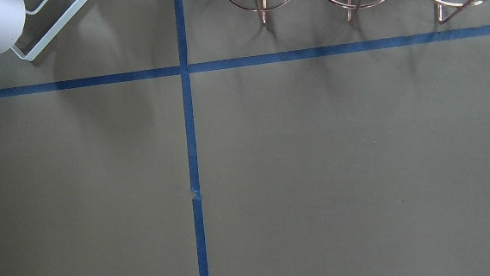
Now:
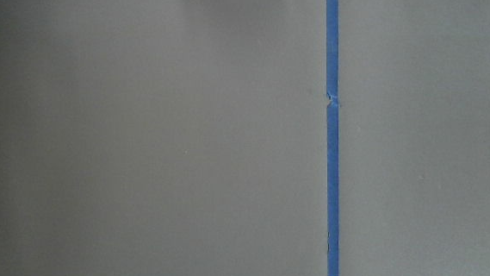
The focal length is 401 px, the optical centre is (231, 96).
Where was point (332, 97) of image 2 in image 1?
[195, 191]
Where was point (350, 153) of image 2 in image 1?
[214, 238]
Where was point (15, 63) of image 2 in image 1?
out of view
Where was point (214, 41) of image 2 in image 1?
[104, 153]
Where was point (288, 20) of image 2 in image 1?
[157, 132]
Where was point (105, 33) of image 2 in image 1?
[27, 153]
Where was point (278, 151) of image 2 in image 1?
[157, 239]
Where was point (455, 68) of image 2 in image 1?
[291, 161]
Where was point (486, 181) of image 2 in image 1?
[331, 257]
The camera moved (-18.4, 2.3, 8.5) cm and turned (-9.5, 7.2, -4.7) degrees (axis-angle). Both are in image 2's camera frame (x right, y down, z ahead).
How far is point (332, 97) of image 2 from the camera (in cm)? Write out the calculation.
Match in image 1: (195, 191)
Lens distortion: small
Without the rotation = (195, 191) rotated by (9.5, -7.2, 4.7) degrees = (140, 119)
Parallax in x = 140 − 332 = -192 px
Pixels from centre = 140 − 231 = -91 px
Depth = (focal length × move right − pixels from centre × move ahead) / parallax = (401 × (-18.4) − (-91) × 8.5) / (-192) = (-7378.4 − (-773.5)) / (-192) = -6604.9 / (-192) = 34.4 cm
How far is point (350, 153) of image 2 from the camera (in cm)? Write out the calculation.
Match in image 1: (214, 238)
Lens distortion: small
Without the rotation = (214, 238) rotated by (9.5, -7.2, 4.7) degrees = (156, 164)
Parallax in x = 156 − 350 = -194 px
Pixels from centre = 156 − 231 = -75 px
Depth = (focal length × move right − pixels from centre × move ahead) / parallax = (401 × (-18.4) − (-75) × 8.5) / (-194) = (-7378.4 − (-637.5)) / (-194) = -6740.9 / (-194) = 34.7 cm
